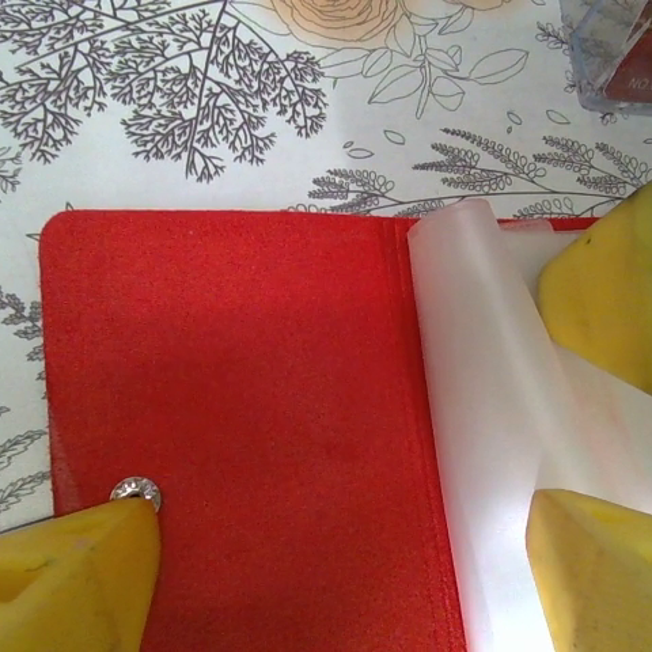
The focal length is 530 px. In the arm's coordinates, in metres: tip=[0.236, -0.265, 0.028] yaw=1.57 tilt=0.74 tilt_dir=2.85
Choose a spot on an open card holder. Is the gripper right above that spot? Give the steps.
Open card holder: at (247, 409)
Going straight down, the gripper lands at: (330, 515)
Gap right in the image ≈ -0.016 m
Gap up in the image ≈ 0.020 m
Image right, in the arm's axes = (cos(yaw), sin(yaw)) = (cos(1.57), sin(1.57)) = (0.001, 1.000)
Image up, in the arm's axes = (-sin(yaw), cos(yaw)) = (-1.000, 0.001)
Move = gap right × image right + gap up × image up = -0.016 × (0.001, 1.000) + 0.020 × (-1.000, 0.001) = (-0.020, -0.016) m
Target = tip + move = (0.236, -0.265) + (-0.020, -0.016) = (0.216, -0.281) m
Length of the move = √((-0.020)² + (-0.016)²) = 0.026 m
Lined up (within 0.02 m)? 0.026 ≥ 0.02, so no
